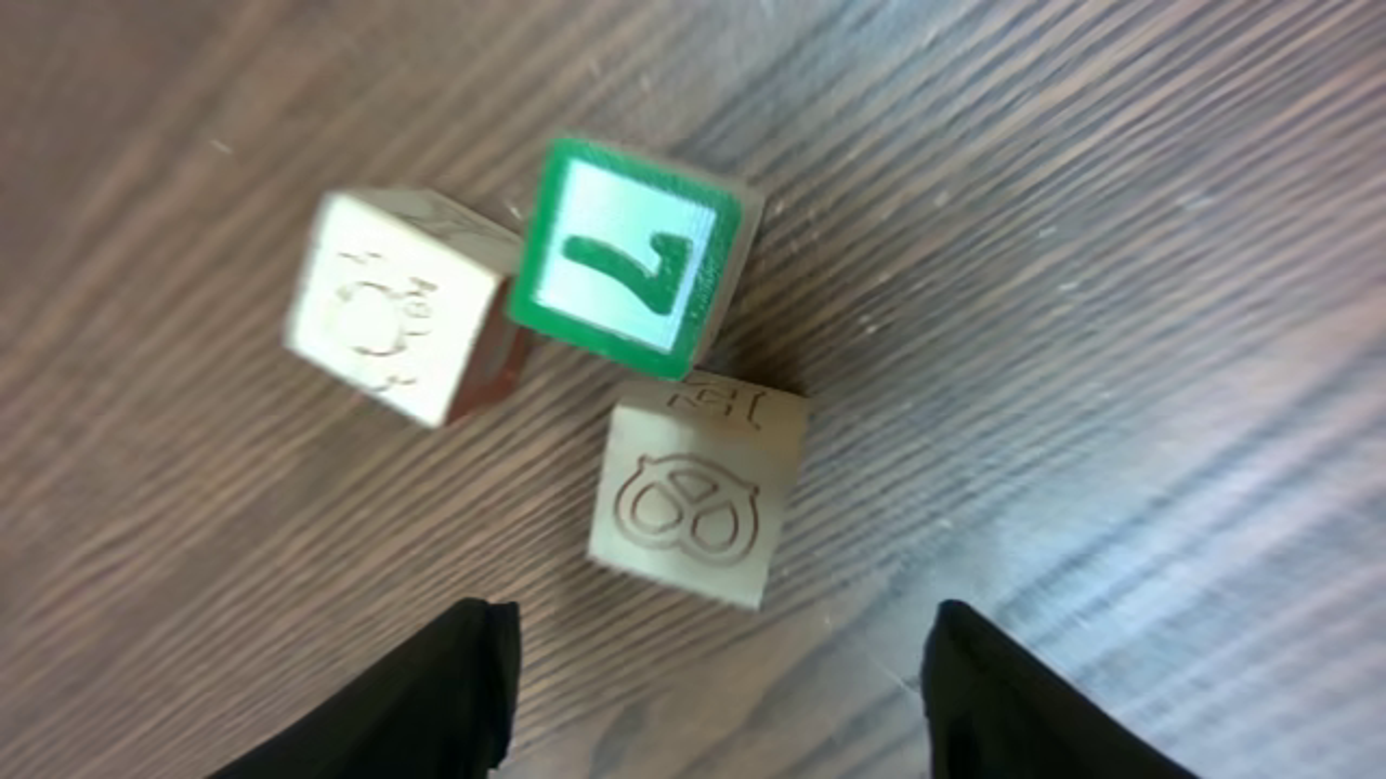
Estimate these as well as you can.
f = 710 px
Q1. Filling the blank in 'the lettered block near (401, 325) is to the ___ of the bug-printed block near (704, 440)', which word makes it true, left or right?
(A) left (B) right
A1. A

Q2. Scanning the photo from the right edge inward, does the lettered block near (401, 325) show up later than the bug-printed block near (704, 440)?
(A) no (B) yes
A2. B

